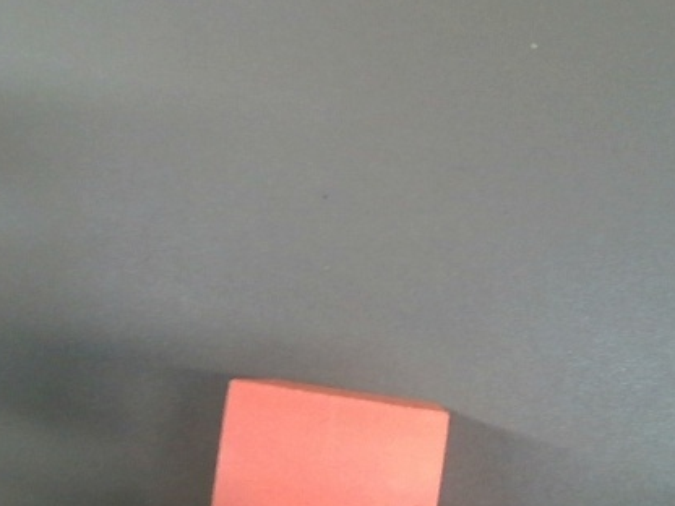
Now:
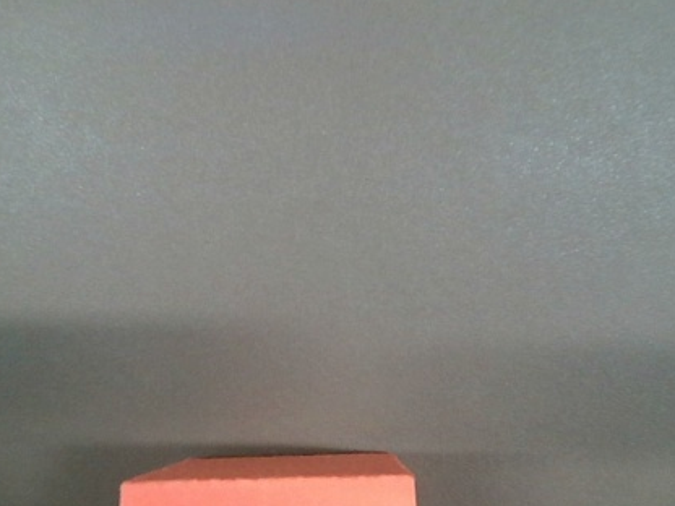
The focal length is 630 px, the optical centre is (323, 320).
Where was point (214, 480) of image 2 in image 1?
moved
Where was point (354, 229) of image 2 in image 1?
out of view
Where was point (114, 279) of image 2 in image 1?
out of view
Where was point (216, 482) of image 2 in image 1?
moved
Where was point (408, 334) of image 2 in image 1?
out of view
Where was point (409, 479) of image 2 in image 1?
moved
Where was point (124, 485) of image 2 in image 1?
moved
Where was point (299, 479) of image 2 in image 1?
moved
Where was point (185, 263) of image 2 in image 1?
out of view
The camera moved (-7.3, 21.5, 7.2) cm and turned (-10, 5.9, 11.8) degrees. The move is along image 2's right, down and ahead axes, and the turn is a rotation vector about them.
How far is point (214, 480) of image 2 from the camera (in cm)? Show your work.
Same point in image 1: it moved, so can't triangulate
Depth ≈ 11.8 cm
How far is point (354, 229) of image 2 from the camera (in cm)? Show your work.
Same point in image 1: out of view, so can't triangulate
Depth ≈ 17.6 cm
